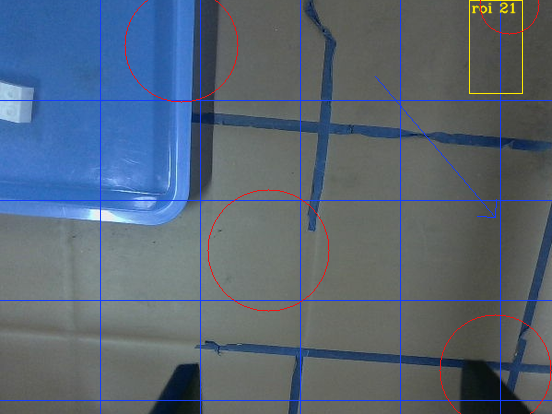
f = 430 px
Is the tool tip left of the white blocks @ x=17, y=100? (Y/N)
N
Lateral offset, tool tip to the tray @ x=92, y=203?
The lateral shift required before the jaws line up with the tray @ x=92, y=203 is 204 mm to the left.
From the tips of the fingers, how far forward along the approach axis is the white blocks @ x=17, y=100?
The approach depth from the fingertips to the white blocks @ x=17, y=100 is about 238 mm.
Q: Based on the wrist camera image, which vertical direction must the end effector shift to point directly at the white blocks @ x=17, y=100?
In the camera picture, the jaws need to travel toward the white blocks @ x=17, y=100 by going up.
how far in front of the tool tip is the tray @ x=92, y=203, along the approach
For the fingertips to be even with the tray @ x=92, y=203, the arm must advance 247 mm.
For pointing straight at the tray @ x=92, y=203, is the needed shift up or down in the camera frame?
To aim directly at the tray @ x=92, y=203, the end effector must shift, in its own camera frame, up.
